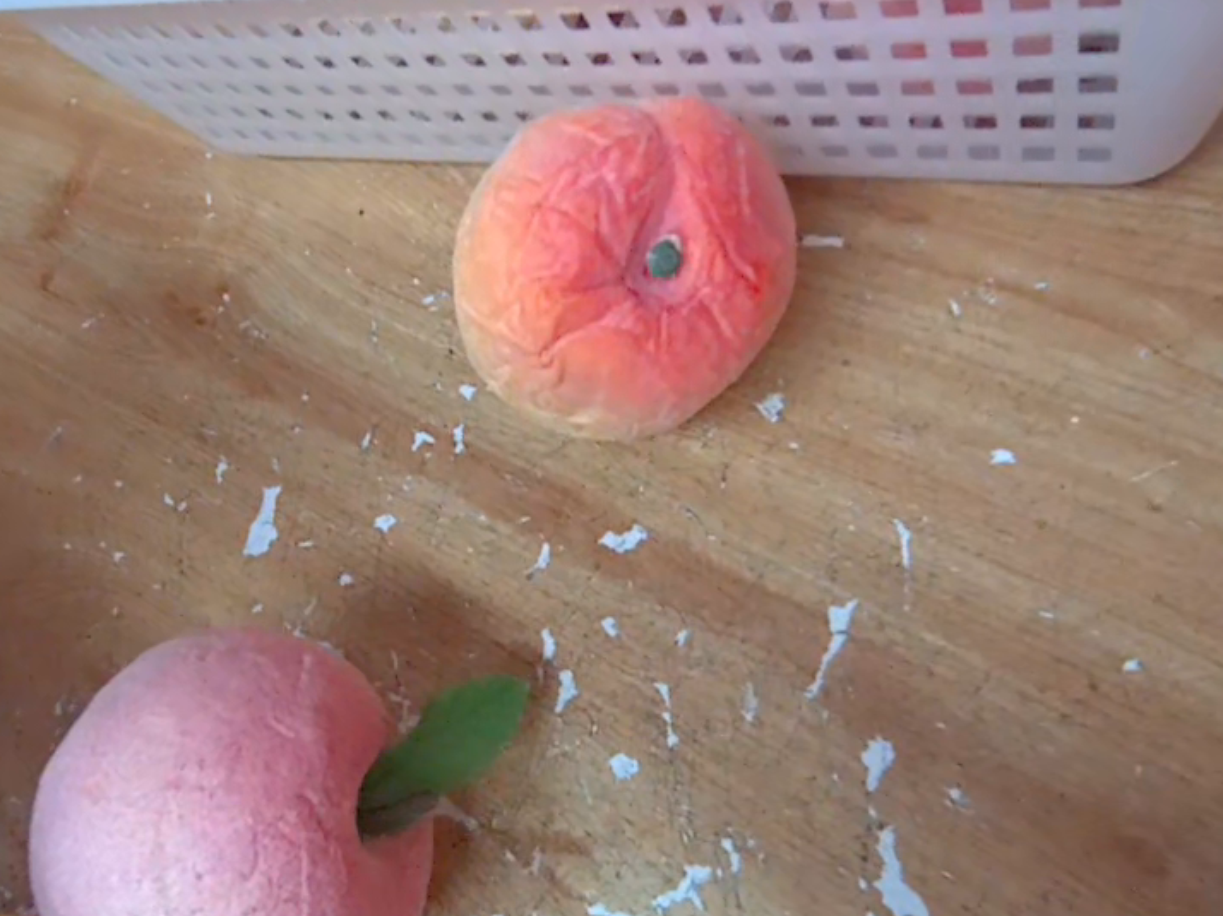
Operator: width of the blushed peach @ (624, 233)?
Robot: It's about 70 millimeters across.
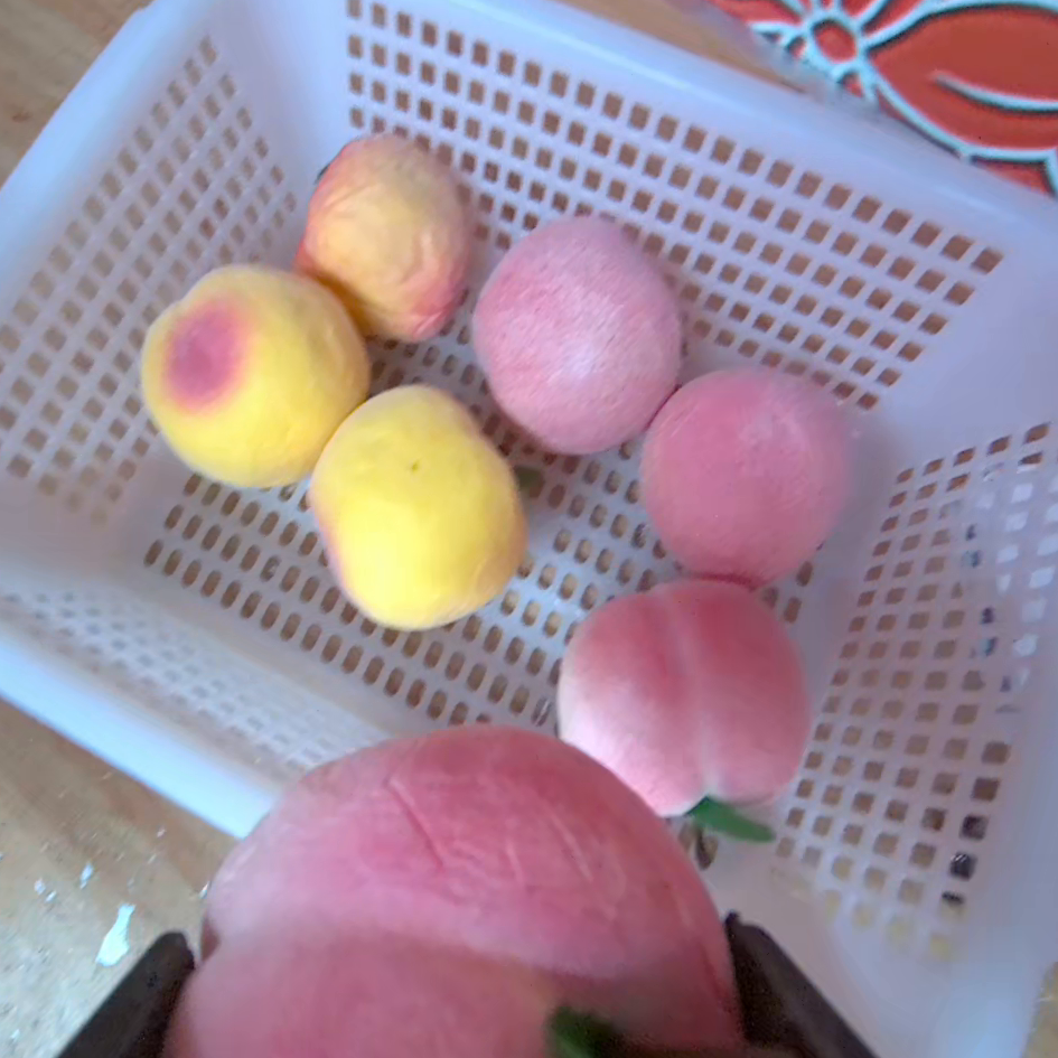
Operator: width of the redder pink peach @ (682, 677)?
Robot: It's about 76 millimeters across.
